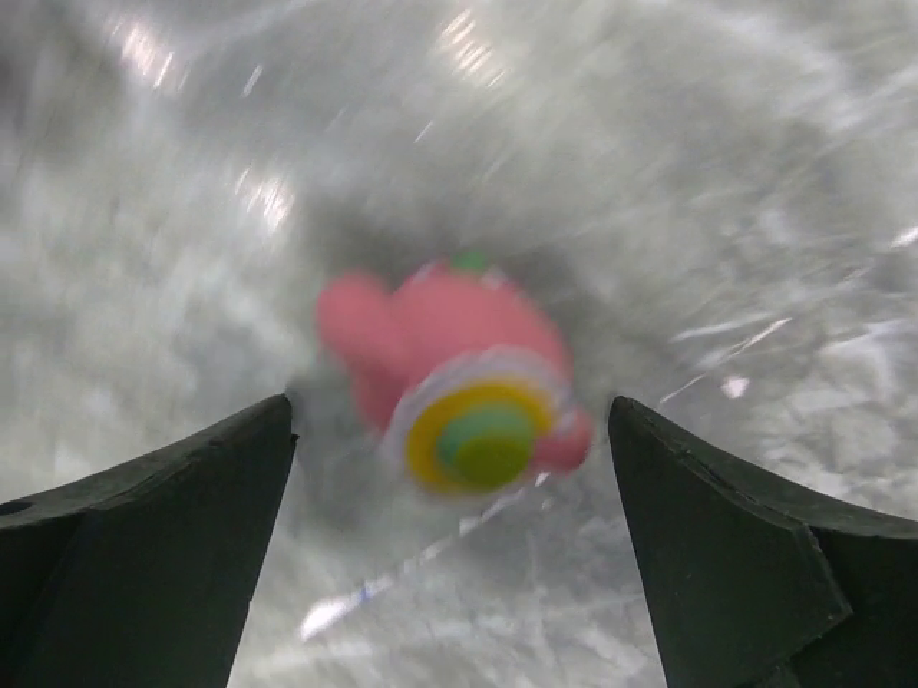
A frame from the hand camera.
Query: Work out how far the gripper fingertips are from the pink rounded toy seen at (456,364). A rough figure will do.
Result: The gap from the gripper tips to the pink rounded toy seen at (456,364) is around 6 cm.
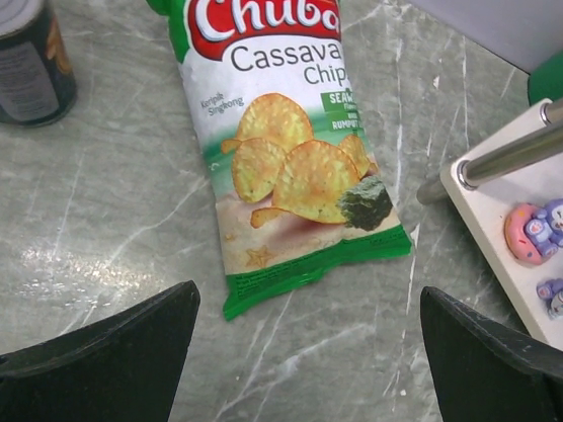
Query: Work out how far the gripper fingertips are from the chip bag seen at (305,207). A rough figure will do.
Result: The gap from the gripper tips to the chip bag seen at (305,207) is around 16 cm.
